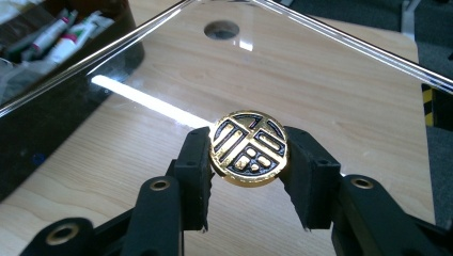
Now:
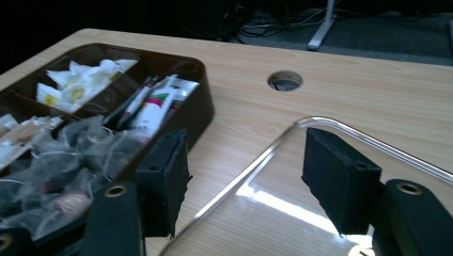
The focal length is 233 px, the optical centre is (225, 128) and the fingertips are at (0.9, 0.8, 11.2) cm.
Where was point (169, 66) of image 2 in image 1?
[95, 3]
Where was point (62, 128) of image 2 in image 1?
out of view
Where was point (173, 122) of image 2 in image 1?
[80, 55]
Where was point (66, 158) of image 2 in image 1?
out of view
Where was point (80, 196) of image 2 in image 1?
out of view
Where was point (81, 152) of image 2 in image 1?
out of view
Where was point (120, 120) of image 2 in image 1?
[24, 52]
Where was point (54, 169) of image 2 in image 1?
out of view
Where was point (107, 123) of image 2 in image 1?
[7, 54]
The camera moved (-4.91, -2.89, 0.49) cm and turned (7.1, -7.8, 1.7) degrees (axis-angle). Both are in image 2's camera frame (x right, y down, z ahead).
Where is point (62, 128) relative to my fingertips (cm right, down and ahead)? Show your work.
Same point in image 1: out of view, so can't triangulate
Depth by eye ≈ 25.0 cm
Right of the camera ≈ -17.7 cm
Down from the camera ≈ 0.0 cm
From the fingertips = (right, down, depth) - fingertips = (-17.7, 0.0, 25.0) - (0.9, 0.8, 11.2) = (-18.6, -0.8, 13.8) cm
Would the fingertips close on that exact spot? no
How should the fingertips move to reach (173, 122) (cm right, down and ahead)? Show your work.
Same point in image 1: (80, 55)
Lens distortion: small
Corrected for the turn = (80, 55) rotated by (-7.1, 7.8, -1.7) degrees = (123, 93)
Disparity in x = 123 - 173 = -50 px
Pixels from centre = 123 - 225 = -102 px
Depth = (focal length · move right - pixels from centre · move ahead) / disparity = (233 · (-4.91) - (-102) · 0.49) / (-50) = (-1144.03 - (-49.98)) / (-50) = -1094.05 / (-50) = 21.9 cm
Right of the camera = (x - centre x) · depth / focal length = (173 - 225) · 21.9 / 233 = -4.9 cm
Down from the camera = (y - centre y) · depth / focal length = (122 - 128) · 21.9 / 233 = -0.6 cm
From the fingertips = (right, down, depth) - fingertips = (-4.9, -0.6, 21.9) - (0.9, 0.8, 11.2) = (-5.8, -1.4, 10.7) cm
Would the fingertips close on that exact spot? no
